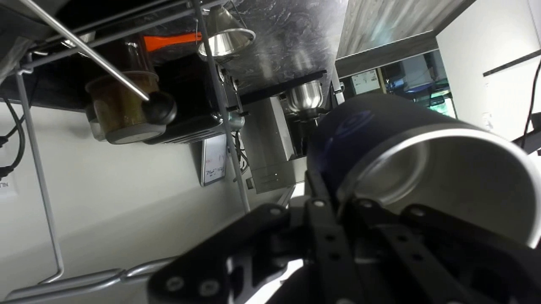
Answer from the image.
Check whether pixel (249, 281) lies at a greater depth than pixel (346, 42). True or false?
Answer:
False.
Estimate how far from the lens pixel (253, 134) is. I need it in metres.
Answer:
1.40 m.
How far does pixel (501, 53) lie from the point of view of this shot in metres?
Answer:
2.94 m.
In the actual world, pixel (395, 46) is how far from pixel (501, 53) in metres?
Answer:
1.62 m.
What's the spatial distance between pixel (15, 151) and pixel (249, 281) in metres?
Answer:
0.53 m.
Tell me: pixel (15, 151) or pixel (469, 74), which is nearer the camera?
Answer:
Pixel (15, 151).
